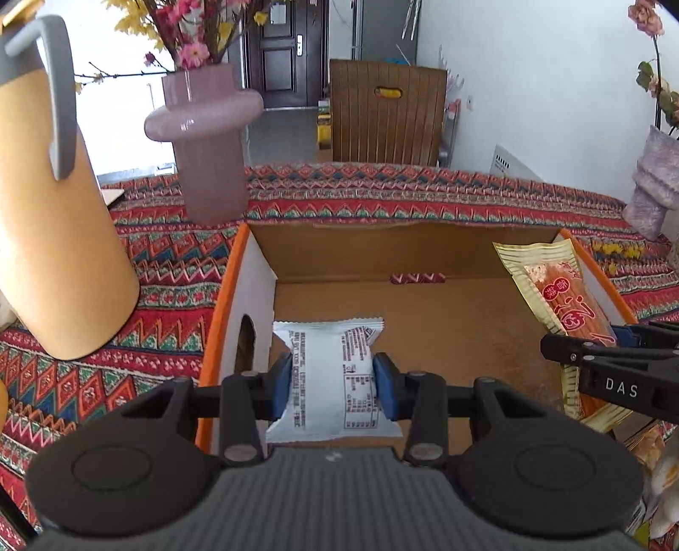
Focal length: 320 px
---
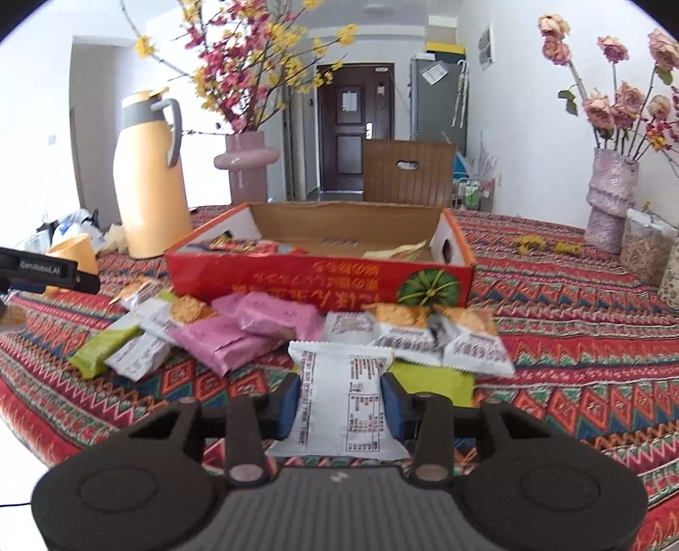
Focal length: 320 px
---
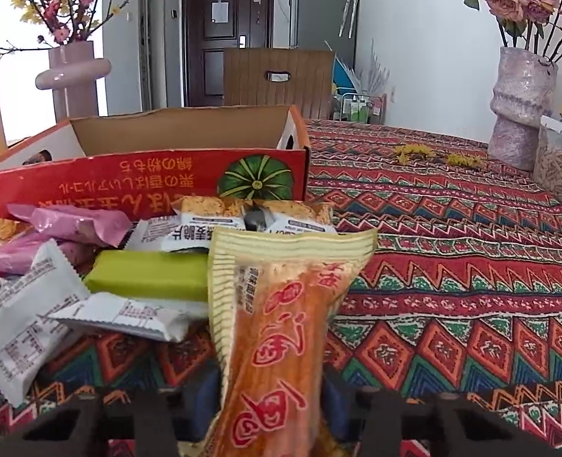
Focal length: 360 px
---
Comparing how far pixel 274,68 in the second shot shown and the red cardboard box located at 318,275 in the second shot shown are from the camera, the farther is pixel 274,68 in the second shot shown.
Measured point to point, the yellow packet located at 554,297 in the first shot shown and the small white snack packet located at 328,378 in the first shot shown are 18 centimeters apart.
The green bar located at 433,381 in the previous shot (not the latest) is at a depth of 21 centimeters.
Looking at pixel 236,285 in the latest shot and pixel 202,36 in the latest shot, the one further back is pixel 202,36 in the latest shot.
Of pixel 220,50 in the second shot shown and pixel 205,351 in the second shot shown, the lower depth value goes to pixel 205,351 in the second shot shown.
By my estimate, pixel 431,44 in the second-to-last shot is 230 centimeters from the camera.
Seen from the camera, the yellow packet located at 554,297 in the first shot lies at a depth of 20 centimeters.
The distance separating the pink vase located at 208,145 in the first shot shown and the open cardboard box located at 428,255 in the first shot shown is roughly 27 centimeters.
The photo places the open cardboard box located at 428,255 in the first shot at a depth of 29 centimeters.
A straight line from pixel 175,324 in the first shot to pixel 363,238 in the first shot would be 19 centimeters long.
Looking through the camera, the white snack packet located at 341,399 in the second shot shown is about 13 centimeters away.
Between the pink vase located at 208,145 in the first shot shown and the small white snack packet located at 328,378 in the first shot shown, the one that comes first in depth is the small white snack packet.
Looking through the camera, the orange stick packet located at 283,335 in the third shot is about 13 centimeters away.
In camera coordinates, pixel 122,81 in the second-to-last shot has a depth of 226 centimeters.
